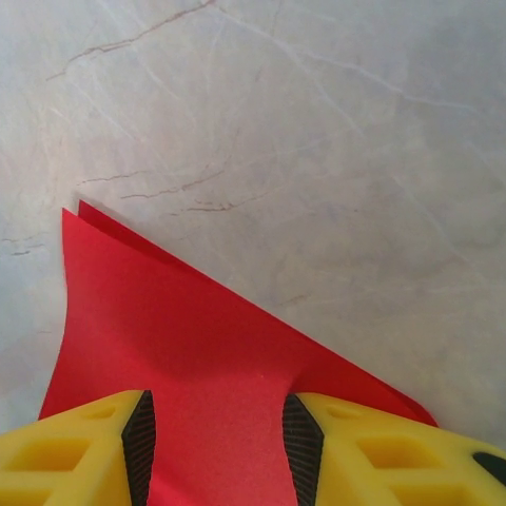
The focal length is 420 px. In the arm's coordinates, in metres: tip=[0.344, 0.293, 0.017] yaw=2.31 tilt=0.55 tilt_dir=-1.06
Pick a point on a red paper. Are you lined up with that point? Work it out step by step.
Red paper: at (153, 326)
Spot straight below the gripper: (235, 394)
Gap right in the picture ≈ -0.023 m
Gap up in the picture ≈ 0.013 m
Picture right, in the arm's axes = (cos(yaw), sin(yaw)) = (cos(2.31), sin(2.31)) = (-0.674, 0.739)
Picture up, in the arm's axes = (-sin(yaw), cos(yaw)) = (-0.739, -0.674)
Move = gap right × picture right + gap up × picture up = -0.023 × (-0.674, 0.739) + 0.013 × (-0.739, -0.674) = (0.006, -0.026) m
Goal = tip + move = (0.344, 0.293) + (0.006, -0.026) = (0.350, 0.267) m
Length of the move = √(0.006² + (-0.026)²) = 0.027 m
Lined up (within 0.02 m)? 0.027 ≥ 0.02, so no
